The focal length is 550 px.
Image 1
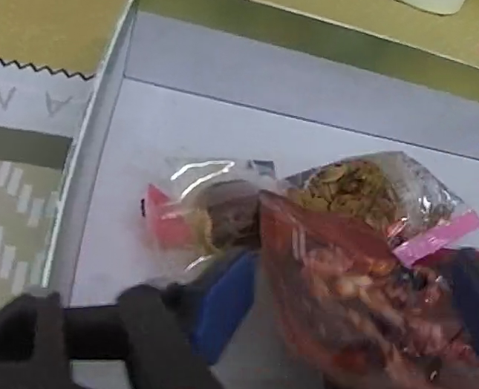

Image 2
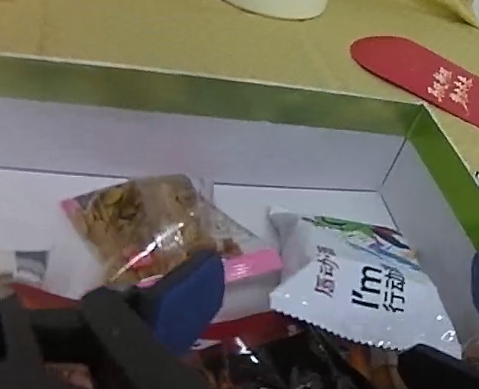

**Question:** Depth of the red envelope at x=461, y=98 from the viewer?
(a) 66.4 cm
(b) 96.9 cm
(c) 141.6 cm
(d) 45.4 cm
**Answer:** (d)

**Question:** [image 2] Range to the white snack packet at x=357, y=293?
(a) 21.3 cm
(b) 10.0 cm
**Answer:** (a)

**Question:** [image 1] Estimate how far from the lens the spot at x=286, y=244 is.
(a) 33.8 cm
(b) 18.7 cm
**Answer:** (b)

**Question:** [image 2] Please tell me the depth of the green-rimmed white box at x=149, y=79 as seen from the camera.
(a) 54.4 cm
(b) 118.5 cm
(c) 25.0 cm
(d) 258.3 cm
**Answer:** (c)

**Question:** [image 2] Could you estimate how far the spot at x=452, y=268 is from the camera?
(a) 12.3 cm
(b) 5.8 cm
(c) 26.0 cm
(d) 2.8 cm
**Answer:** (c)

